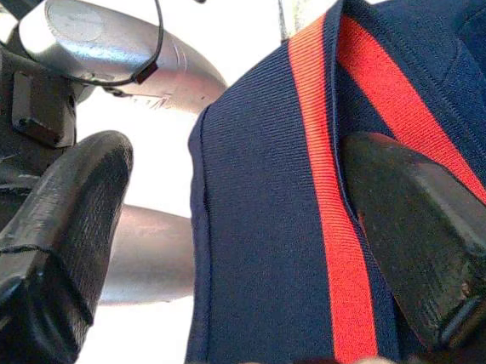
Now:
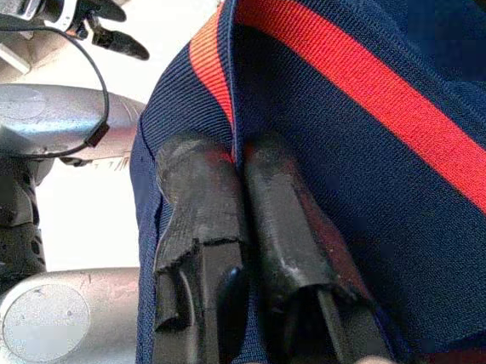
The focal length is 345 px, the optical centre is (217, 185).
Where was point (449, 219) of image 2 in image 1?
out of view
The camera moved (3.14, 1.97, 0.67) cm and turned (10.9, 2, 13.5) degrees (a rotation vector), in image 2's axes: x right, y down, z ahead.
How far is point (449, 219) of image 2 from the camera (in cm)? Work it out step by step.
In image 1: out of view, so can't triangulate
Estimated depth ≈ 8.8 cm
